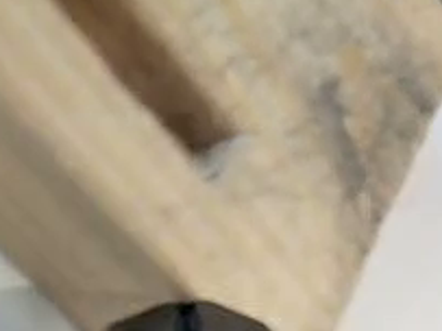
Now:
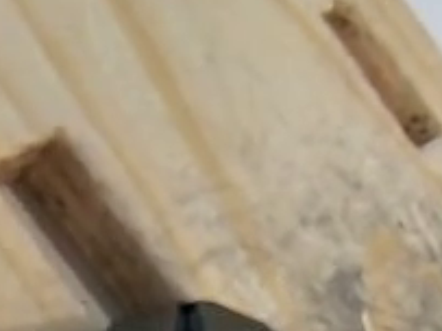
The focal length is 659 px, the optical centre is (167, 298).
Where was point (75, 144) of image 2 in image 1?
moved
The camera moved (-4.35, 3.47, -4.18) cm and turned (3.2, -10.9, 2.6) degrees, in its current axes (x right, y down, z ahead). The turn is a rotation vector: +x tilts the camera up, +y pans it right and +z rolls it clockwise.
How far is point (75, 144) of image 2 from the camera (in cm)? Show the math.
Same point in image 1: it moved, so can't triangulate
Estimated depth: about 10.9 cm
